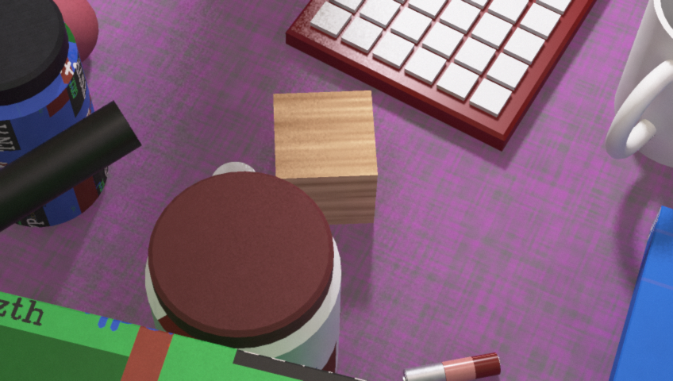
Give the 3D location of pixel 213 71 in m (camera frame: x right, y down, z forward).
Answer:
(-0.065, -0.063, 0.684)

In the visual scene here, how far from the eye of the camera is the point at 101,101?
67.4 centimetres

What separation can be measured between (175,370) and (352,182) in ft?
0.777

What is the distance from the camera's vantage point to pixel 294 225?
1.675ft

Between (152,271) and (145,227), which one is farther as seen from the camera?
(145,227)

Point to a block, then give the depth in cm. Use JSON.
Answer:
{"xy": [328, 151], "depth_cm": 60.5}

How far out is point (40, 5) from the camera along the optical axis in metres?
0.552

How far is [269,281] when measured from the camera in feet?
1.634

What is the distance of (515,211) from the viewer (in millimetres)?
644

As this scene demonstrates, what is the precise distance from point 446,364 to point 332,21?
0.198 metres

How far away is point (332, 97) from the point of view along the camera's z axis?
620 mm

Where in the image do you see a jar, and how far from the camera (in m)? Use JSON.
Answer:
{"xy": [248, 269], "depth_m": 0.500}

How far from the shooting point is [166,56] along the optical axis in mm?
688

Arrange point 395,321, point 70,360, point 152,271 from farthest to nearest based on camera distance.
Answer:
point 395,321
point 152,271
point 70,360

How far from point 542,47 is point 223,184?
23.2 cm

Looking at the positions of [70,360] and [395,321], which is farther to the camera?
[395,321]

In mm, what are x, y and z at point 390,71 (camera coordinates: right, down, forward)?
(28, -62, 669)

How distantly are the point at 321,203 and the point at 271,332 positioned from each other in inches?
5.47

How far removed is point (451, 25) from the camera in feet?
2.235
